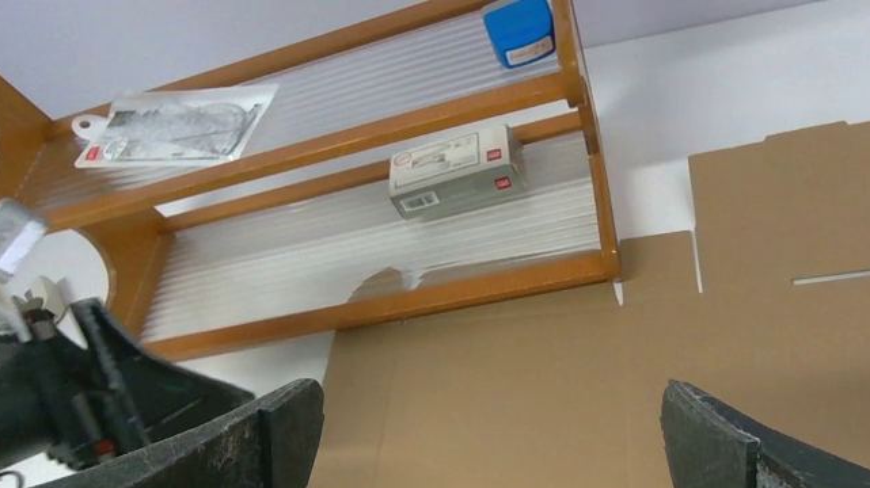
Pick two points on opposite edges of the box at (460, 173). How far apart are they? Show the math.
Real span ~ 11.7 cm
Edges: (389, 194), (520, 157)
Span in pixels = sqrt((520 - 389)**2 + (194 - 157)**2) = 136 px
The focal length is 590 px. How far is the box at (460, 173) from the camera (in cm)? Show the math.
Distance = focal length * real span / span in pixels = 590 * 11.7 / 136 = 50.8 cm
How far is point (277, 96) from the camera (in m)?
0.45
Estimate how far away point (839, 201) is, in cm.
43.7
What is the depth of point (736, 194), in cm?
46.6
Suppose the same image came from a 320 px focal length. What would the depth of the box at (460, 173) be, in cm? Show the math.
Distance = focal length * real span / span in pixels = 320 * 11.7 / 136 = 27.5 cm
